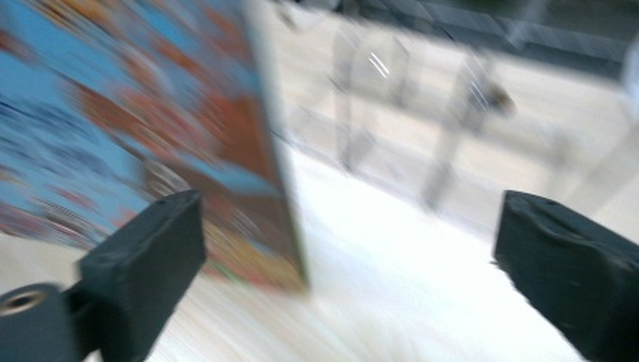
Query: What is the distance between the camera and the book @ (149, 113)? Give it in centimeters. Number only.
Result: 14.9
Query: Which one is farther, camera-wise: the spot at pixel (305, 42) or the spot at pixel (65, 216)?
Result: spot at pixel (305, 42)
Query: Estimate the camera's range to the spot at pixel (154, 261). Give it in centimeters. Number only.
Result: 6.5
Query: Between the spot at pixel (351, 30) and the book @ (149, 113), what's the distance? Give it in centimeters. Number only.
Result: 39.1
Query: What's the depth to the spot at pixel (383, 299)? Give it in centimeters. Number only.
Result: 22.9
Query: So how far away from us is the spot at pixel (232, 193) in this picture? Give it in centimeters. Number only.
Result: 17.5
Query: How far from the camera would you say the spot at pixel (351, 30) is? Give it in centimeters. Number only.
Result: 47.0
